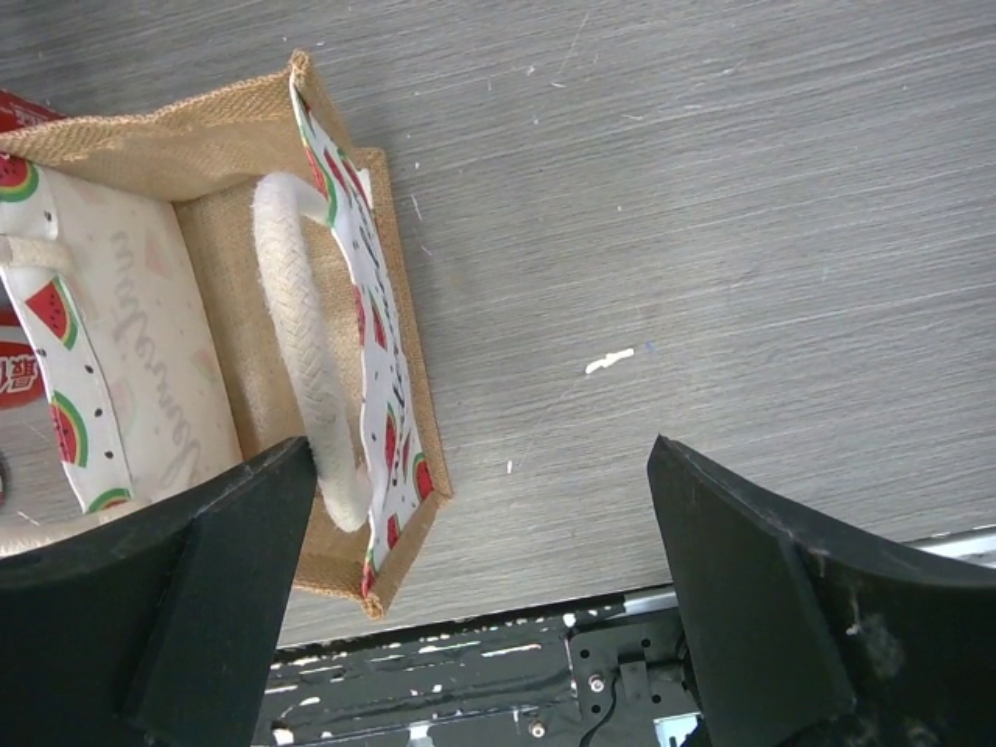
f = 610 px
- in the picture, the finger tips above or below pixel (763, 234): below
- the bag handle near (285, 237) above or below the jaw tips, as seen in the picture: above
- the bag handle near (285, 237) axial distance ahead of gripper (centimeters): 3
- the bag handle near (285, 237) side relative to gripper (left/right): left
